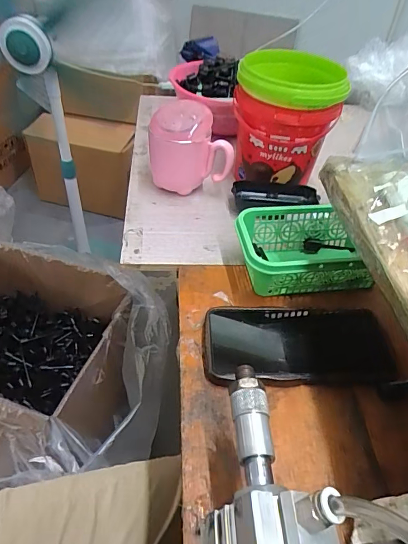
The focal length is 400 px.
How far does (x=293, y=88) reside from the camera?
44.4cm

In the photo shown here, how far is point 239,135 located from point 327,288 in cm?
23.3

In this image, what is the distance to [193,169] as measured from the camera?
1.695ft

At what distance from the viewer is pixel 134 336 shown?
2.174 ft

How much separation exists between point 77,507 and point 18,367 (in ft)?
1.474

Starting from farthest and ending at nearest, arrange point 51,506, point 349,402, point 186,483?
point 51,506 → point 349,402 → point 186,483

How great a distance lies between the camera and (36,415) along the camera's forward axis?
58.0 cm

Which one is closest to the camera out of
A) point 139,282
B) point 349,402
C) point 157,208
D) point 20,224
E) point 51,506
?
point 349,402

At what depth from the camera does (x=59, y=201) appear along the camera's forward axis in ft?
5.692

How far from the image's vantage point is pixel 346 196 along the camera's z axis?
0.315m

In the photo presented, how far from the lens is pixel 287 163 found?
1.677ft

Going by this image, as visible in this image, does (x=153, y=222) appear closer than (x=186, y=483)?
No

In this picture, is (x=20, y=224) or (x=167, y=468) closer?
(x=167, y=468)

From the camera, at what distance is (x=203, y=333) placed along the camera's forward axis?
37.2 cm

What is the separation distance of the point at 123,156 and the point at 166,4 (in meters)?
0.589

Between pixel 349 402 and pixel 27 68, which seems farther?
pixel 27 68

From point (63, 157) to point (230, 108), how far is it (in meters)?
0.681

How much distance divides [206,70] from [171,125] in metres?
0.239

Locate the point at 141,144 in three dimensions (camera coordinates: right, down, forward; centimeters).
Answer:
(-9.9, -20.2, 62.9)

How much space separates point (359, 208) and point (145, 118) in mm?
529

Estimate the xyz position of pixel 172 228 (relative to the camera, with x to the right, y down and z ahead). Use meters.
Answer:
(-0.038, -0.054, 0.490)

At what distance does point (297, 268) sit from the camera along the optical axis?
1.218ft

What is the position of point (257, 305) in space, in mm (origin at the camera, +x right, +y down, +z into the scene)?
(52, 33, 393)
